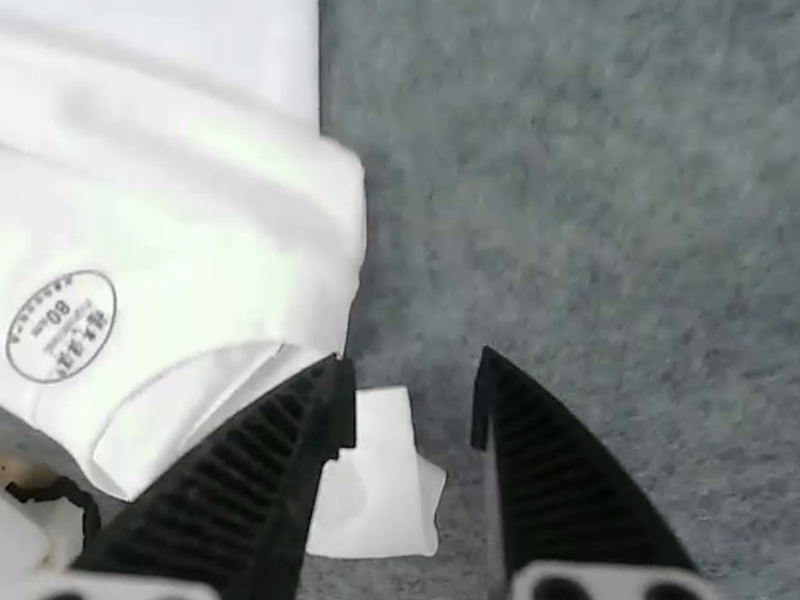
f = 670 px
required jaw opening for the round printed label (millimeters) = 26
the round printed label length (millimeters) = 40
